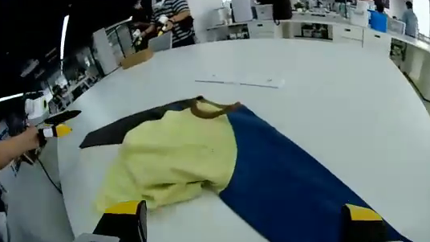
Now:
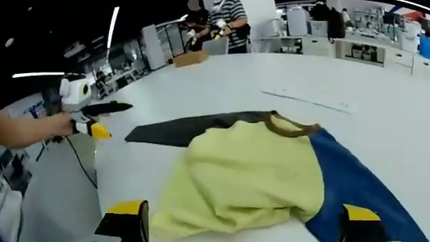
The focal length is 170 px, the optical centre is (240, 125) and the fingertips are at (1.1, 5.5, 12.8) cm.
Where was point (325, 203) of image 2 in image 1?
[236, 173]
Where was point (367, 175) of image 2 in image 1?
[285, 143]
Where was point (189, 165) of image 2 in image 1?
[124, 157]
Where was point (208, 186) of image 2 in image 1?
[134, 172]
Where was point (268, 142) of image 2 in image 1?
[191, 126]
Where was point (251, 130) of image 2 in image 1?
[178, 117]
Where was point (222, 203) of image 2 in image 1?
[143, 183]
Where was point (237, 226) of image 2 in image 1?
[156, 202]
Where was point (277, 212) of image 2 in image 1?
[190, 186]
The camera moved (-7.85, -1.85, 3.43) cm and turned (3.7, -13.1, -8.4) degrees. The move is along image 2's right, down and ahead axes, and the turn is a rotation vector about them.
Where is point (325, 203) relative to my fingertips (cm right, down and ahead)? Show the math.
Match in image 1: (236, 173)
Lens distortion: too large to triangulate
Estimated depth ≈ 19.9 cm
Right of the camera ≈ 11.9 cm
Down from the camera ≈ 10.8 cm
Offset = (right, down, depth) - fingertips = (11.9, 10.8, 19.9) - (1.1, 5.5, 12.8) = (10.8, 5.3, 7.1) cm
Is that point where the fingertips would close? no
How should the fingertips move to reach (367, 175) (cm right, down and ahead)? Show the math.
Match in image 1: (285, 143)
Lens distortion: too large to triangulate
Estimated depth ≈ 21.4 cm
Right of the camera ≈ 21.0 cm
Down from the camera ≈ 8.2 cm
Offset = (right, down, depth) - fingertips = (21.0, 8.2, 21.4) - (1.1, 5.5, 12.8) = (19.9, 2.7, 8.6) cm
Is that point where the fingertips would close? no
